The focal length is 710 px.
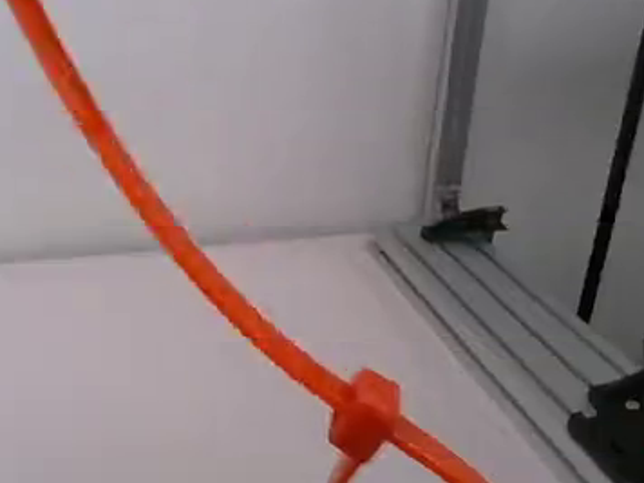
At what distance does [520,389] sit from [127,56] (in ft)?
1.757

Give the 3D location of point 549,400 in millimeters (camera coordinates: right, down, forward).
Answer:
(188, 132, 578)

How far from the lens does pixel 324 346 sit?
0.691 m

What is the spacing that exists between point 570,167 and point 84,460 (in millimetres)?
687

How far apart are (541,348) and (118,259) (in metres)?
0.495

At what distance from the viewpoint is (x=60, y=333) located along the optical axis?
27.01 inches

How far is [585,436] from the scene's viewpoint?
1.694 ft

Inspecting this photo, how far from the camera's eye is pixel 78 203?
834mm

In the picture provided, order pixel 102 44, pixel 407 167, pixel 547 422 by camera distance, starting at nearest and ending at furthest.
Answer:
pixel 547 422
pixel 102 44
pixel 407 167

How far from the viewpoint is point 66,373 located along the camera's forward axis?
628mm

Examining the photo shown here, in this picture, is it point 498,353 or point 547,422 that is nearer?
point 547,422

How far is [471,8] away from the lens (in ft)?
2.684

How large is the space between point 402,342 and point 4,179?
48.0cm

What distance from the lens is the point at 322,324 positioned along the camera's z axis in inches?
28.67

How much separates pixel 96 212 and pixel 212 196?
13.9 cm

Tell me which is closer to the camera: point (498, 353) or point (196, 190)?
point (498, 353)

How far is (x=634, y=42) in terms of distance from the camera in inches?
34.20

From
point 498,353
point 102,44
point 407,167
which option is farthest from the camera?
point 407,167

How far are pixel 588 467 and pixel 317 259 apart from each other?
17.21 inches

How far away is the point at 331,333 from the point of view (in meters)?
0.713

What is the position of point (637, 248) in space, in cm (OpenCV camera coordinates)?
(46.2, 1.1, 103.4)

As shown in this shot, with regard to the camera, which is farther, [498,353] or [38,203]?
[38,203]

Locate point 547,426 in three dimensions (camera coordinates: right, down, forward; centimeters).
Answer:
(17.9, 14.7, 55.3)
